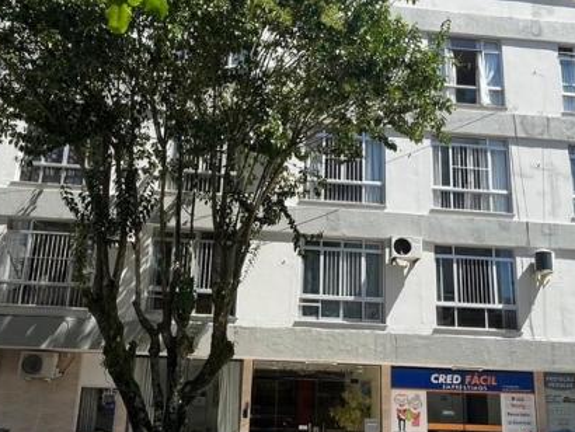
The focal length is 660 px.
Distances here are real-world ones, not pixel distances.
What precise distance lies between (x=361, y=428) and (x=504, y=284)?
4776 mm

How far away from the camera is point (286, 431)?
49.3ft

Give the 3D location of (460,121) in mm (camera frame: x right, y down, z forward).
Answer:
(4292, -2322, 16441)

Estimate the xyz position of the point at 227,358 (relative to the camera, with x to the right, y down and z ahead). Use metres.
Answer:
(-1.04, 2.50, 11.39)

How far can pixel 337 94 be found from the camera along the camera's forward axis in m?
11.4

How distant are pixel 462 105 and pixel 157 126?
8482mm

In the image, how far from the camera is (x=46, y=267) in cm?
1486

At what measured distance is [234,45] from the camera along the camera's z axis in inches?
414

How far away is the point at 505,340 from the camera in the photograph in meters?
14.8

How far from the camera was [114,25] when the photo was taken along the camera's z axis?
3.01 metres

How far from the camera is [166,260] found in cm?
1208

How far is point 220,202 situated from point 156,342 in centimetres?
271

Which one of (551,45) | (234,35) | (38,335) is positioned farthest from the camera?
(551,45)

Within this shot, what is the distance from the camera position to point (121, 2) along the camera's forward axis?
2.90 m

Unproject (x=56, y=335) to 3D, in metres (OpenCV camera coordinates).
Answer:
(-4.93, 2.58, 14.03)

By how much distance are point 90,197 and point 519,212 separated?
998cm

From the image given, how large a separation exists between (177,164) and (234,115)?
4.55ft

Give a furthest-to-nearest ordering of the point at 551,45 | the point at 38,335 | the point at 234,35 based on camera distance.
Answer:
the point at 551,45 → the point at 38,335 → the point at 234,35

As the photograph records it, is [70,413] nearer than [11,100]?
No

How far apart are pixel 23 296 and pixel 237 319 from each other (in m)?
4.79

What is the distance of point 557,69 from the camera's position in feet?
56.6

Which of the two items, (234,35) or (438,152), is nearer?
(234,35)

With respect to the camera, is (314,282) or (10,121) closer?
(10,121)
